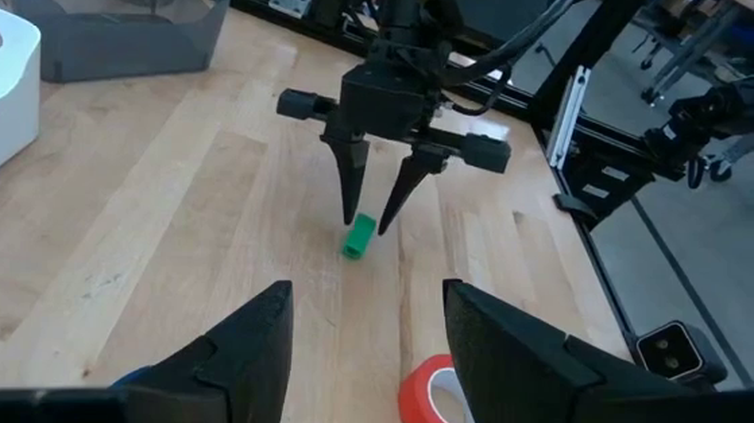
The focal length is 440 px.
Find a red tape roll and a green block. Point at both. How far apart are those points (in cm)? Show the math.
Red tape roll: at (439, 402), depth: about 28.5 cm
Green block: at (358, 236), depth: about 35.8 cm
Offset across the image: about 11.6 cm
Depth offset = 35.8 - 28.5 = 7.3 cm
Total distance = sqrt(offset across the image^2 + depth offset^2) = sqrt(11.6^2 + 7.3^2) = 13.7 cm
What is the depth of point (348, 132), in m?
0.334
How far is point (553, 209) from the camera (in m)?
0.524
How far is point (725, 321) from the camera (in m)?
2.029
